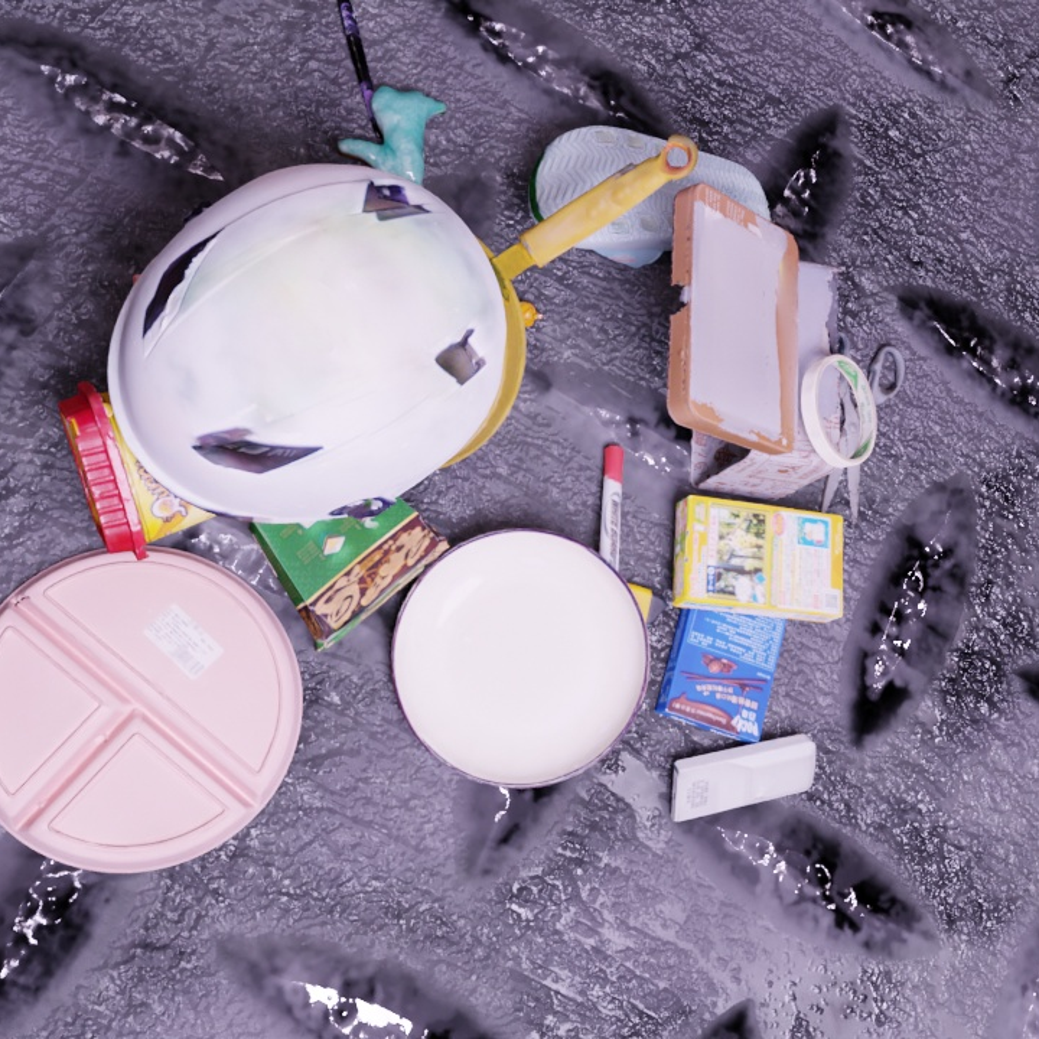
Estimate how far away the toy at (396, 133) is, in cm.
107.2
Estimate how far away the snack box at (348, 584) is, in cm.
93.9
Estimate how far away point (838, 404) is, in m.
1.003
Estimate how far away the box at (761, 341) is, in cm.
102.8
